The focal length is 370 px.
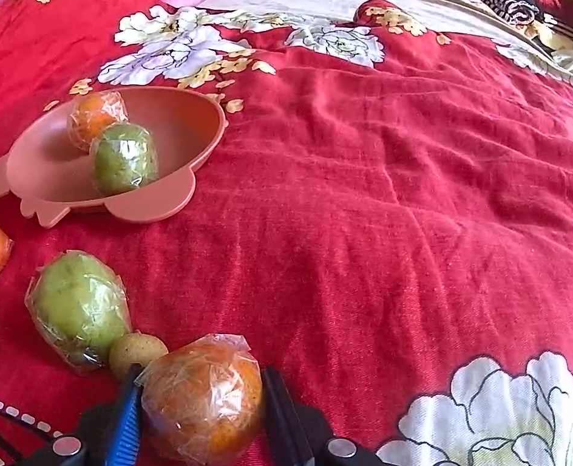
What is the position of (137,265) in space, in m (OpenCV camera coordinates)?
(-0.069, 0.014, 0.163)

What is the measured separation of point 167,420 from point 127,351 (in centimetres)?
4.8

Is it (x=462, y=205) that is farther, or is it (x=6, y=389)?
(x=462, y=205)

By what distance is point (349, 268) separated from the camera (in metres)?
0.15

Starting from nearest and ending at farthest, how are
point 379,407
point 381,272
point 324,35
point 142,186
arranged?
point 379,407 < point 381,272 < point 142,186 < point 324,35

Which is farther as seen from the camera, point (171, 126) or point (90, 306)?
point (171, 126)

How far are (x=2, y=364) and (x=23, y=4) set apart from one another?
466 mm

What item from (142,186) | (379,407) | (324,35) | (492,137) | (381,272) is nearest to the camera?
(379,407)

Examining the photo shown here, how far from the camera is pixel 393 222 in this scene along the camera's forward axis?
0.17m

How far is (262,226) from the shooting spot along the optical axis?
6.59 inches

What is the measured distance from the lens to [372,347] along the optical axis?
0.417ft

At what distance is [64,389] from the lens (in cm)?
12.3

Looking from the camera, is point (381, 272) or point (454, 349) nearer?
point (454, 349)

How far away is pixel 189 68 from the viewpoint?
320 mm

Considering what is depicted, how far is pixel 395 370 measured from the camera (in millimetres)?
121

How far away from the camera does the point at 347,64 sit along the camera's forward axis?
12.45 inches

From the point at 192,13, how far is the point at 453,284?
0.53m

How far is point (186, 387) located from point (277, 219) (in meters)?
0.10

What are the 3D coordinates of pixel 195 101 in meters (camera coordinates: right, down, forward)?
(-0.060, -0.095, 0.248)

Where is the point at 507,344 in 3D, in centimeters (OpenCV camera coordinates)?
(8.8, 3.8, 12.2)

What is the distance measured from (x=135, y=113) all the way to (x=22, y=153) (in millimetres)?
90

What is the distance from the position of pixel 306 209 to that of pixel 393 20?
1.200 feet

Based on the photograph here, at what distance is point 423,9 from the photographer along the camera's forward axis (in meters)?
0.67
